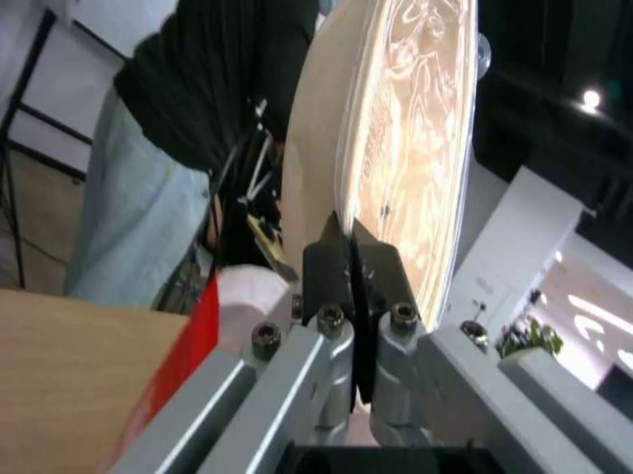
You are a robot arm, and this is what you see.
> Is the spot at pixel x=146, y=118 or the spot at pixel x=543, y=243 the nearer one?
the spot at pixel x=146, y=118
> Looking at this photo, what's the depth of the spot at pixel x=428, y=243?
201 mm
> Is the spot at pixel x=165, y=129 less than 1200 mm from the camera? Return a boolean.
true
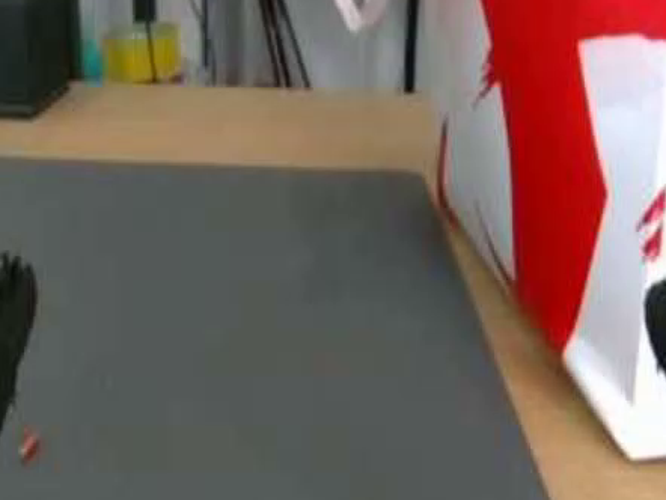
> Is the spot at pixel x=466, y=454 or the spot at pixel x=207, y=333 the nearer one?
the spot at pixel x=466, y=454
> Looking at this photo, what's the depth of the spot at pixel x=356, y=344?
377 mm
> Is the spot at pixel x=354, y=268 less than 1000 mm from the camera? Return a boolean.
true
